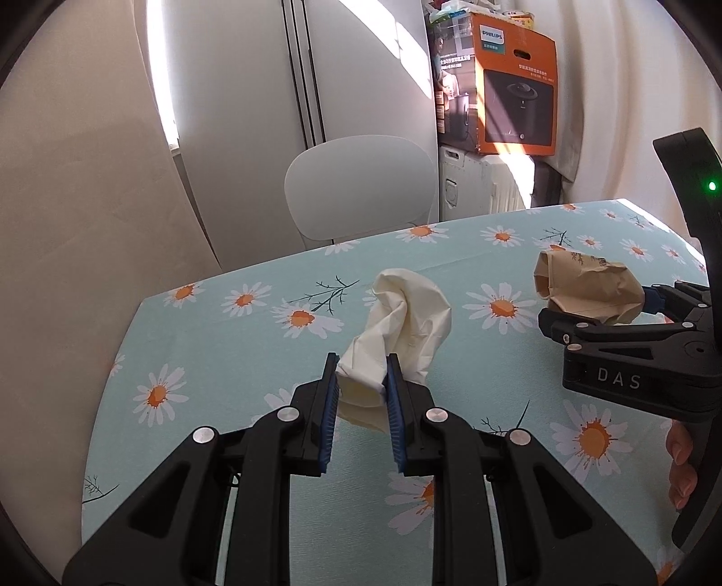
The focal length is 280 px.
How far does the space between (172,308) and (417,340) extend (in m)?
0.29

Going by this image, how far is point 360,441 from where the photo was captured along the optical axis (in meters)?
0.15

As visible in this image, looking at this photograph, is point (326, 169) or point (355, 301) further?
point (326, 169)

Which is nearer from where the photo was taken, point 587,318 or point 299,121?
point 587,318

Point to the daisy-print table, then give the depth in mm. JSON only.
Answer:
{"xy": [216, 342], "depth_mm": 224}

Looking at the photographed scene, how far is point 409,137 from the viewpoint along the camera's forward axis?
0.96 metres

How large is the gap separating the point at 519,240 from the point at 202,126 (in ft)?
3.32

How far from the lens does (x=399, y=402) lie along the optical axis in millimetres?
86

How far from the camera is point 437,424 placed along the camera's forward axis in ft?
0.24

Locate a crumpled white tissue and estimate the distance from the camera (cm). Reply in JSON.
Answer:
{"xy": [396, 324], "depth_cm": 13.0}

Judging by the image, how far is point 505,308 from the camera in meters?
0.21

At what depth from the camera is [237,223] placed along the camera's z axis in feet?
3.24

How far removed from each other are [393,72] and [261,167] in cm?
61.0

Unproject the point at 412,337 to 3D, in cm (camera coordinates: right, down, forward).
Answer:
(2.5, 2.1, 13.2)

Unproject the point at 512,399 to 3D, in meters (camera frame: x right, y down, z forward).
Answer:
(0.099, 0.069, 0.152)

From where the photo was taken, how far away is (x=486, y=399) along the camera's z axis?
6.15 inches

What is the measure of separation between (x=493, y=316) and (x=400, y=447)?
6.82 inches

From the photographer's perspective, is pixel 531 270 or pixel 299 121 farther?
pixel 299 121

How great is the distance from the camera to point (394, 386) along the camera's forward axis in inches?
3.74

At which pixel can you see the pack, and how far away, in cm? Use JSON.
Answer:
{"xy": [586, 288], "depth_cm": 14.1}
